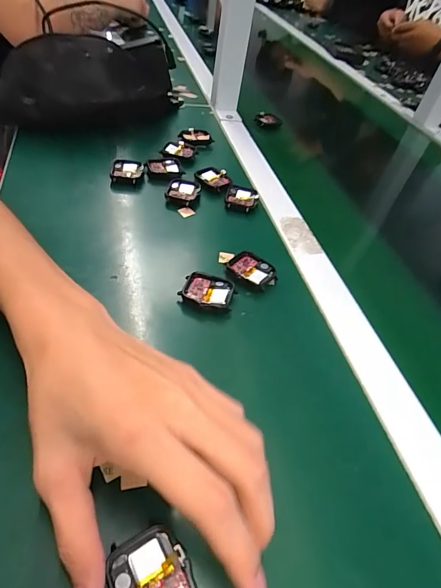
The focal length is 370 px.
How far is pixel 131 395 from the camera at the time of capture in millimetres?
175

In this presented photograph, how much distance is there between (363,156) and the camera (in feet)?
4.322

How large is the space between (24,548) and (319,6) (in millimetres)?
1983

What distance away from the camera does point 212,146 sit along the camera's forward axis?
53.4 cm

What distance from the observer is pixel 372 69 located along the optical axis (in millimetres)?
1026

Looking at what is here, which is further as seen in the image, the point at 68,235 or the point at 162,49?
the point at 162,49

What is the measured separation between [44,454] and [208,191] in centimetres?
33.8

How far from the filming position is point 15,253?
0.257 meters

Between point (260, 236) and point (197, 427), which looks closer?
point (197, 427)

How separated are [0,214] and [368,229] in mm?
880

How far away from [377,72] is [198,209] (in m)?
0.925

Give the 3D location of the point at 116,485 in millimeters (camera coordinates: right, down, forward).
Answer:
(-62, 115, 219)

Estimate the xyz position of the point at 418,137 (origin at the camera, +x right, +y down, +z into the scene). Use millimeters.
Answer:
(416, -328, 767)

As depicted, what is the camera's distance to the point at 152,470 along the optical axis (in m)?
0.159

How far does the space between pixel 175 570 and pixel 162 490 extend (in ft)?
0.211

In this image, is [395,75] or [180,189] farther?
[395,75]

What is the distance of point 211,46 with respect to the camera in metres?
1.025

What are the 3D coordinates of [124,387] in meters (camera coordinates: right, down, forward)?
(-0.047, 0.046, 0.179)

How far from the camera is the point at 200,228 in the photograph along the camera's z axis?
0.430 m

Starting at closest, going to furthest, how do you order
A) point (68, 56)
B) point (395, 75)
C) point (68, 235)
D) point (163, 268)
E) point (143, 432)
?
point (143, 432), point (68, 235), point (163, 268), point (68, 56), point (395, 75)

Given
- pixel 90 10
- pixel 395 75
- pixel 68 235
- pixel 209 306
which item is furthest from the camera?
pixel 395 75

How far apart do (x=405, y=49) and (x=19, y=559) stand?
1.427 m

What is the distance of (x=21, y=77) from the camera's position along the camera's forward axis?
1.593 ft
